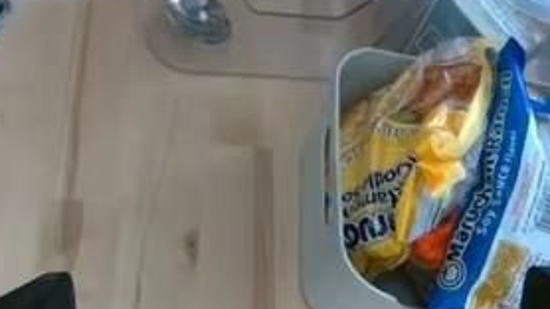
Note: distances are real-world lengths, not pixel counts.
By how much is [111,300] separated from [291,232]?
0.365ft

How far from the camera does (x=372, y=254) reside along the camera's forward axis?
0.312 m

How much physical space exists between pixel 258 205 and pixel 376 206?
94 millimetres

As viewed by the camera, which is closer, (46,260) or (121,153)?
(46,260)

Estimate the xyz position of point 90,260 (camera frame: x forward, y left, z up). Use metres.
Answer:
(0.339, 0.099, -0.057)

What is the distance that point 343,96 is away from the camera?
36.3 cm

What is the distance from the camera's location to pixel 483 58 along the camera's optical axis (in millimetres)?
321

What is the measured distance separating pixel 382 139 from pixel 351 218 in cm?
4.2

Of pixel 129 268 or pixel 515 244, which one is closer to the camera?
pixel 515 244

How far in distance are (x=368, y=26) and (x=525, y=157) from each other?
20.3 cm

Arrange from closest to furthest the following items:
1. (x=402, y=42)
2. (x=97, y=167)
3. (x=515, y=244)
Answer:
(x=515, y=244) < (x=97, y=167) < (x=402, y=42)

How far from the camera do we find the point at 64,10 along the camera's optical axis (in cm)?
40.9

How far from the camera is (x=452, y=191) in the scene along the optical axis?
11.64 inches

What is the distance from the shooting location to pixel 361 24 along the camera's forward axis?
472 mm

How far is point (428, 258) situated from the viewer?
31.0 cm

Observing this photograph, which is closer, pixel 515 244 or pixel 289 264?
pixel 515 244

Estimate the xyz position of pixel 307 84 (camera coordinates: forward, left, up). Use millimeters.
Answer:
(436, -21, 46)

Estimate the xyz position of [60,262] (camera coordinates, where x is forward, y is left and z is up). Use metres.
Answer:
(0.334, 0.113, -0.057)

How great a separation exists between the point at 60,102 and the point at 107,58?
43 millimetres

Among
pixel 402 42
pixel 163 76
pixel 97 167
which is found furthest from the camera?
pixel 402 42

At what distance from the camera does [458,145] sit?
0.299 metres

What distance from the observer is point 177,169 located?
379 mm

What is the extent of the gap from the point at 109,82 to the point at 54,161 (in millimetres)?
63
